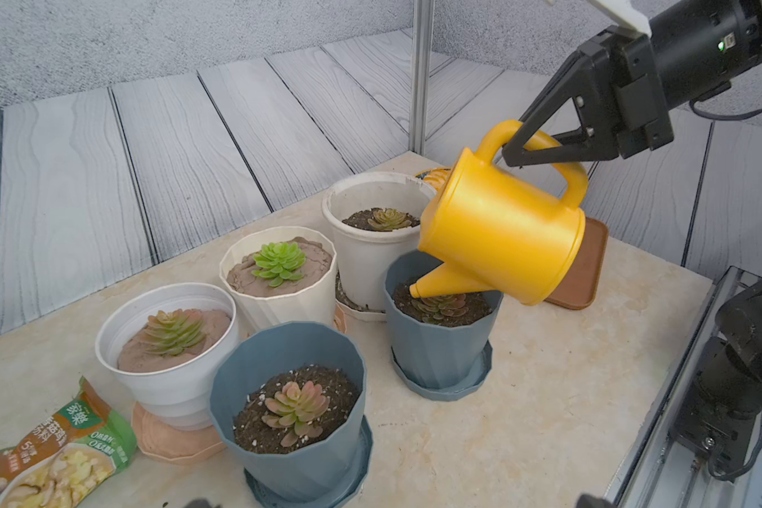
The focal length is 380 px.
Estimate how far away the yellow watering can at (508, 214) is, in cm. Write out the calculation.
Physical span: about 12.5 cm
Opposite edges: (430, 203), (584, 226)
Span in the image = sqrt((584 - 430)^2 + (226 - 203)^2) = 156 px
Distance = focal length * physical span / span in the image = 380 * 12.5 / 156 = 30.4 cm
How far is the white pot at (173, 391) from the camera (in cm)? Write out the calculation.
Physical span: about 13.2 cm
Opposite edges: (144, 407), (187, 283)
Span in the image = sqrt((187 - 144)^2 + (407 - 283)^2) = 131 px
Distance = focal length * physical span / span in the image = 380 * 13.2 / 131 = 38.3 cm
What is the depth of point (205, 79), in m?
0.603
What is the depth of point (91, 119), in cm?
52.1
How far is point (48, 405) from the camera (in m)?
0.449
